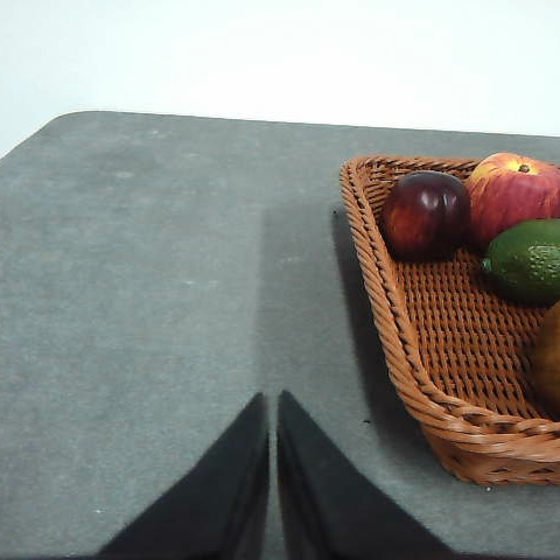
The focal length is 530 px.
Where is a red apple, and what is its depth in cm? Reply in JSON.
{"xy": [517, 194], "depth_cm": 36.2}
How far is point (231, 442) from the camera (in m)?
0.097
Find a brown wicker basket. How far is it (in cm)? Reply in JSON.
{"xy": [450, 404], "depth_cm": 19.9}
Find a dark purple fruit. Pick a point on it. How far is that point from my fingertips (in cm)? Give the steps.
Where the fingertips would meet: at (277, 407), depth ≈ 12.3 cm
Dark purple fruit: at (424, 215), depth ≈ 36.0 cm
Ahead = object depth − fingertip depth = 36.0 − 12.3 = 23.7 cm
Right of the fingertips ≈ 10.1 cm
Down from the fingertips ≈ -7.4 cm
Straight-line distance = √(ahead² + right² + down²) = √(23.7² + 10.1² + (-7.4)²) = 26.8 cm
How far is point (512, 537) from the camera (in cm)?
22.1
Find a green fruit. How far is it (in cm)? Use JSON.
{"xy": [548, 258], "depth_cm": 32.3}
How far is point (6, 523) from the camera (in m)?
0.215
